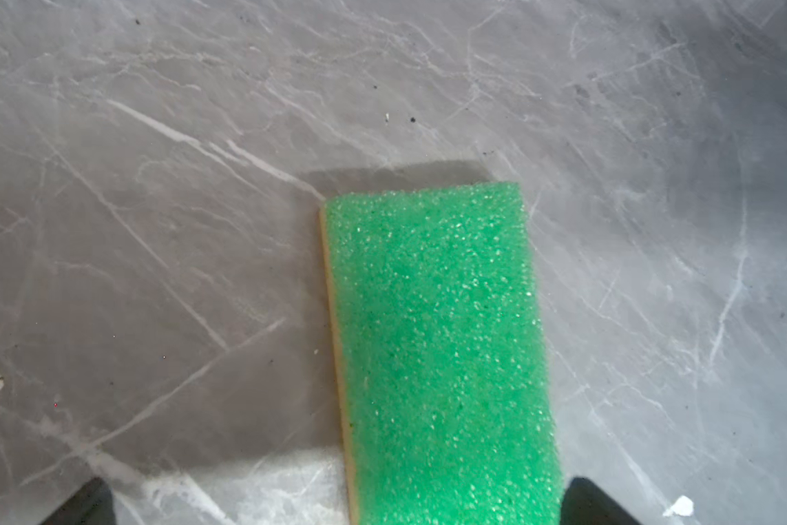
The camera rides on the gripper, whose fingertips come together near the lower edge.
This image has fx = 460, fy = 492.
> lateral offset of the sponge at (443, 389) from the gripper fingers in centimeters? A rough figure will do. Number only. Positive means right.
3
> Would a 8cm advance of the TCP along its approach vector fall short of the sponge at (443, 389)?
No.
